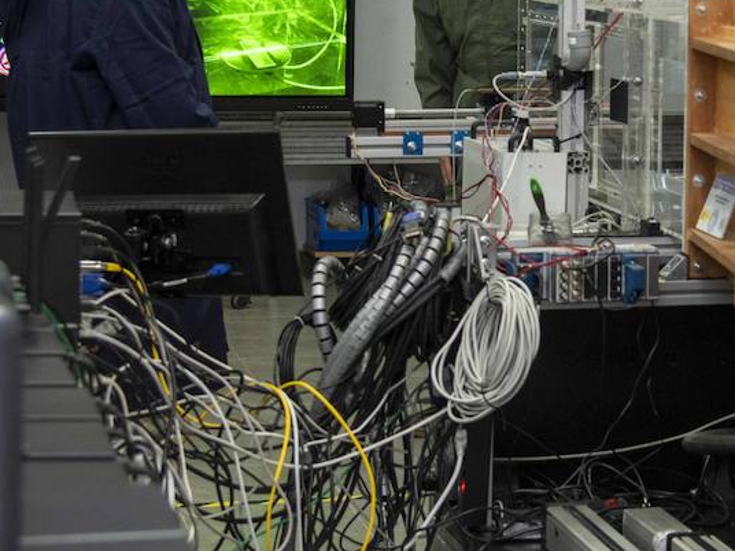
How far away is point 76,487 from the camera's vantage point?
4.79 feet

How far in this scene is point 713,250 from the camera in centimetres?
270

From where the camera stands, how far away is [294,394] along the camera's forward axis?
2.96 m

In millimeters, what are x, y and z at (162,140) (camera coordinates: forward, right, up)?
(2790, -284, 188)

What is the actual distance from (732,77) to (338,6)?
530 cm

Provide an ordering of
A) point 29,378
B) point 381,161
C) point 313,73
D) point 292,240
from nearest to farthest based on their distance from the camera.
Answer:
point 29,378 < point 292,240 < point 381,161 < point 313,73

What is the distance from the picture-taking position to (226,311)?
24.2ft

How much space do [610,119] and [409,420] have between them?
0.65m

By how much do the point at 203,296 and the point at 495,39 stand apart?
3047 mm

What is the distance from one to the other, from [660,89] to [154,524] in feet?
6.09

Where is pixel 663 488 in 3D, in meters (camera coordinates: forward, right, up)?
(3.33, 0.50, -0.36)

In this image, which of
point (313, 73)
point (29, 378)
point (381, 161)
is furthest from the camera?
point (313, 73)

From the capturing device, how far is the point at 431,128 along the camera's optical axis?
4163 mm

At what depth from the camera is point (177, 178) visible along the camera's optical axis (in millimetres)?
2812

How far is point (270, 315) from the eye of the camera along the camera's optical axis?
7.11 metres

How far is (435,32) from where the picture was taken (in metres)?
6.29

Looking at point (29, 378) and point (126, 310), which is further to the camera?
point (126, 310)

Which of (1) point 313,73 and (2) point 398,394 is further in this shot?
(1) point 313,73

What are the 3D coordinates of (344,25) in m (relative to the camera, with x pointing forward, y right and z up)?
(7.90, -0.09, 0.99)

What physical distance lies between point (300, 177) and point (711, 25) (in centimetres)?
525

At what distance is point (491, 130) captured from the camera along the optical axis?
12.2 ft

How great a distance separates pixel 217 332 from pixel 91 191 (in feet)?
2.69

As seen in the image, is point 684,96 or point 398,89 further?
point 398,89
